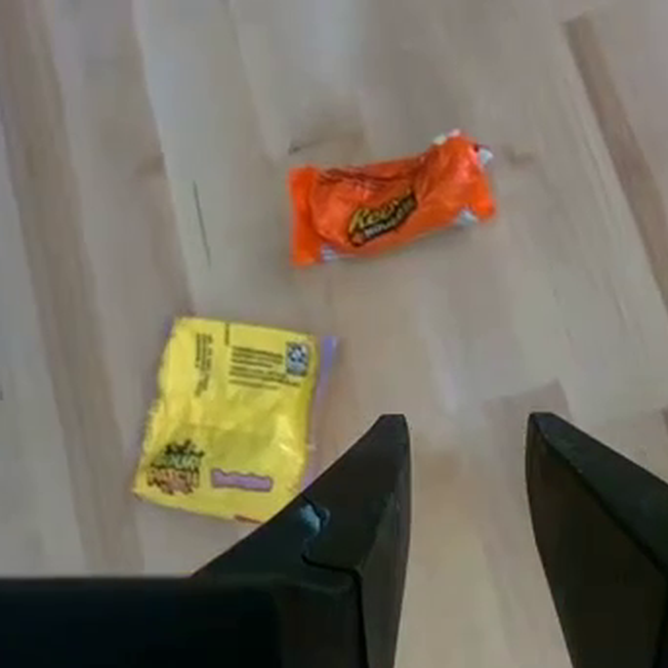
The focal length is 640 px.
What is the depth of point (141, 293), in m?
0.271
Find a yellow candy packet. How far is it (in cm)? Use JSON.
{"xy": [241, 379], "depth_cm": 25.1}
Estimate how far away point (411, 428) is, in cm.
24.1
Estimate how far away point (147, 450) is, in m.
0.253
